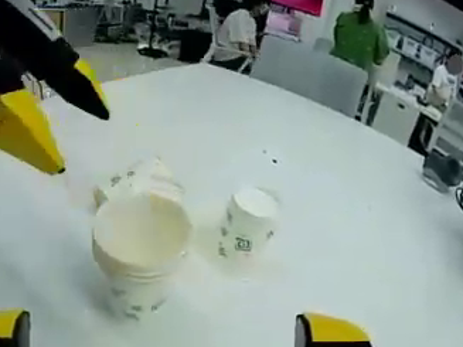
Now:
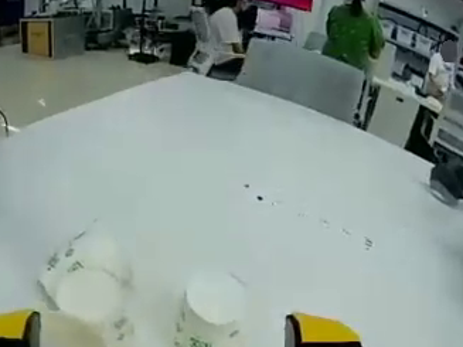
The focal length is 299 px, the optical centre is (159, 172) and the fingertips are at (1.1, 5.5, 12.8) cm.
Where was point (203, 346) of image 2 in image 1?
[245, 245]
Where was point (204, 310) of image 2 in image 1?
[250, 207]
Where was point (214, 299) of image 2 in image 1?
[256, 203]
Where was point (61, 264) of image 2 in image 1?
[123, 181]
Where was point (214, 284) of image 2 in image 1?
[255, 193]
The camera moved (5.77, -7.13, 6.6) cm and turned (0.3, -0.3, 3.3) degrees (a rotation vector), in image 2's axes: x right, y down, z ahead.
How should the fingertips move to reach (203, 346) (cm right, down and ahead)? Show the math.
Same point in image 1: (245, 245)
Lens distortion: too large to triangulate
Depth ≈ 21.7 cm
Right of the camera ≈ 3.7 cm
Down from the camera ≈ 14.5 cm
From the fingertips = (right, down, depth) − fingertips = (3.7, 14.5, 21.7) − (1.1, 5.5, 12.8) = (2.6, 9.0, 8.9) cm
Between the fingers? no
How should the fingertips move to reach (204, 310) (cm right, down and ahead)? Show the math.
Same point in image 1: (250, 207)
Lens distortion: too large to triangulate
Depth ≈ 20.9 cm
Right of the camera ≈ 3.5 cm
Down from the camera ≈ 10.5 cm
From the fingertips = (right, down, depth) − fingertips = (3.5, 10.5, 20.9) − (1.1, 5.5, 12.8) = (2.4, 5.0, 8.1) cm
Between the fingers? no
